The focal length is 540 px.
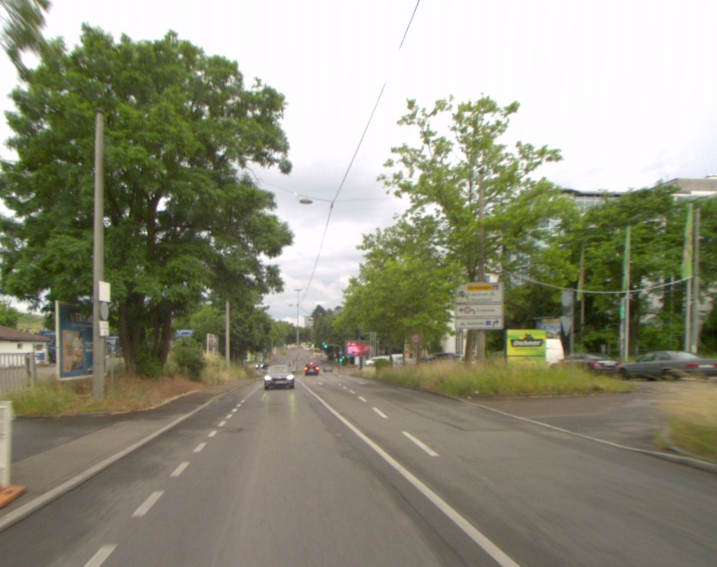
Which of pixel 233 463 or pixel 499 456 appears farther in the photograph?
pixel 499 456

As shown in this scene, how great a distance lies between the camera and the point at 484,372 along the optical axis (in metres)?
22.3

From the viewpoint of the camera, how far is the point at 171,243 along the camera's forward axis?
22.7 m

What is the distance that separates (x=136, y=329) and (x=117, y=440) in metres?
12.1

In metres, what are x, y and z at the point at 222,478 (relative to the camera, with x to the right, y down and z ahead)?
(-1.98, 2.80, 7.31)

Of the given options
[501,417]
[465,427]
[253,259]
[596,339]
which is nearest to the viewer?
[465,427]

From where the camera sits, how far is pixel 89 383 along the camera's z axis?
16516mm

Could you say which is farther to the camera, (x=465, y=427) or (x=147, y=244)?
(x=147, y=244)

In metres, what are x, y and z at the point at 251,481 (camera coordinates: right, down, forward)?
(-1.51, 2.75, 7.10)

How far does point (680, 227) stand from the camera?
139 feet

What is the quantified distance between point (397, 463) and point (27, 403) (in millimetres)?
11950

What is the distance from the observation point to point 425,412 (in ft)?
55.1

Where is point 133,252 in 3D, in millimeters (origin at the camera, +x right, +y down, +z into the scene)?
(-8376, -1161, 19255)

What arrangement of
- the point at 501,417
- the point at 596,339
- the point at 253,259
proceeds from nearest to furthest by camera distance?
the point at 501,417 < the point at 253,259 < the point at 596,339

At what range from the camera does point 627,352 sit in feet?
126

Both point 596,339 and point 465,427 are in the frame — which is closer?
point 465,427

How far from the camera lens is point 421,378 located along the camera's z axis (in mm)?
29895

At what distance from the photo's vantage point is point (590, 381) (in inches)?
826

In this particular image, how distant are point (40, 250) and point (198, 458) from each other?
48.0 feet

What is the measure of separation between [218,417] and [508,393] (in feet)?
35.3

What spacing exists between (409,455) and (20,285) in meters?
15.7

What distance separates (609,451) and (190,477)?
7.33 metres

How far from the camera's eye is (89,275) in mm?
17461
